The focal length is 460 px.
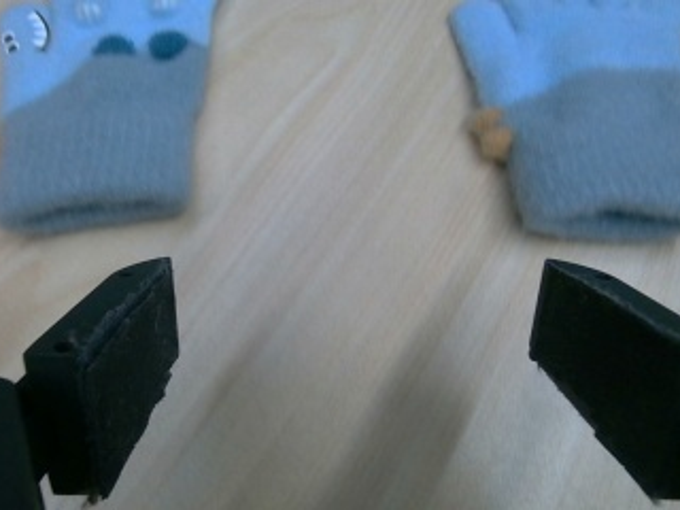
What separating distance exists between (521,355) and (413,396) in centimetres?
3.3

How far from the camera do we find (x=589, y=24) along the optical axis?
172mm

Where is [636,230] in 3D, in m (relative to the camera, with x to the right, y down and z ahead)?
(0.087, -0.007, 0.140)

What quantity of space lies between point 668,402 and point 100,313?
8.2 centimetres

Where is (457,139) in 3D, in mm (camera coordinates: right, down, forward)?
(40, -40, 160)

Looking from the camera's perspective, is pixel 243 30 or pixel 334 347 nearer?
pixel 334 347

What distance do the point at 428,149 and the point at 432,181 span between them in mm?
13

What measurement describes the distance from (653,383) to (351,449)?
0.233 ft

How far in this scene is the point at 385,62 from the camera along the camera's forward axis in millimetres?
174

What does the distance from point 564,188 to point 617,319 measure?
68 millimetres

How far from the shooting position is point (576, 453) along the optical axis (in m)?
0.12

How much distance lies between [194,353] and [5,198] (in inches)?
2.66

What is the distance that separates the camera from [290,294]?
0.435 ft

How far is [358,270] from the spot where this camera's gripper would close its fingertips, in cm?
2.3

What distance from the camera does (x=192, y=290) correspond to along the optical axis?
13.1 cm

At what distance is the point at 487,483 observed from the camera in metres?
0.12

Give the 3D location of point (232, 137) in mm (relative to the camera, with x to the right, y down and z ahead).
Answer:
(-37, -40, 155)

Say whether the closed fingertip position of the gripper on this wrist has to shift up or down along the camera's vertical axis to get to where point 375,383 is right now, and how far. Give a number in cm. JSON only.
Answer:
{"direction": "down", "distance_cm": 2.7}

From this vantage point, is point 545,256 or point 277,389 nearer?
point 277,389

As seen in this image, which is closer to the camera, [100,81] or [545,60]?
[100,81]

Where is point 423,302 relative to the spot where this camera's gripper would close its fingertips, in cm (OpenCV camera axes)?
(2.1, 0.6, 2.0)

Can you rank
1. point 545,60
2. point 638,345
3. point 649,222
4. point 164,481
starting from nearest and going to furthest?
point 638,345 < point 164,481 < point 649,222 < point 545,60

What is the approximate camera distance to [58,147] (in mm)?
128

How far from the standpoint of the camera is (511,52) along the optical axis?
0.551 ft

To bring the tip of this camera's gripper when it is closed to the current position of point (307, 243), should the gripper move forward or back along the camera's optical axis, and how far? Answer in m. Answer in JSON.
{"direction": "forward", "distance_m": 0.026}

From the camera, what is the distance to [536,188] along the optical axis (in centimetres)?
13.6

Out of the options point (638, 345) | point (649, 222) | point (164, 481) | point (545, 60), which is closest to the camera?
point (638, 345)
